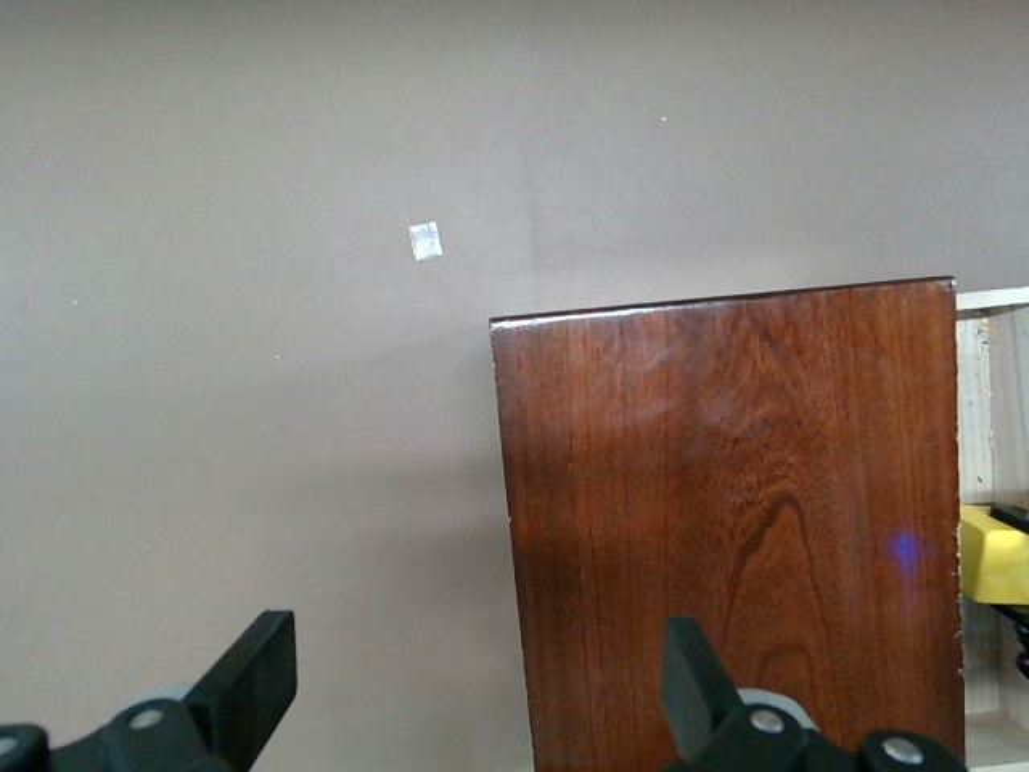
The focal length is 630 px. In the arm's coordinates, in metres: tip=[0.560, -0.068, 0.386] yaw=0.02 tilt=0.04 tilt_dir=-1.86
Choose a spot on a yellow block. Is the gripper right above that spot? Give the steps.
Yellow block: pixel (994, 547)
Spot straight below the gripper: (505, 461)
Error right in the picture ≈ 0.305 m
Error up in the picture ≈ -0.070 m
Picture right, in the arm's axes = (cos(yaw), sin(yaw)) = (cos(0.02), sin(0.02)) = (1.000, 0.020)
Picture up, in the arm's axes = (-sin(yaw), cos(yaw)) = (-0.020, 1.000)
Move = error right × picture right + error up × picture up = 0.305 × (1.000, 0.020) + (-0.070) × (-0.020, 1.000) = (0.306, -0.064) m
Target = tip + move = (0.560, -0.068) + (0.306, -0.064) = (0.866, -0.132) m
Distance to move = √(0.306² + (-0.064)²) = 0.313 m
Lined up (within 0.02 m)? 0.313 ≥ 0.02, so no
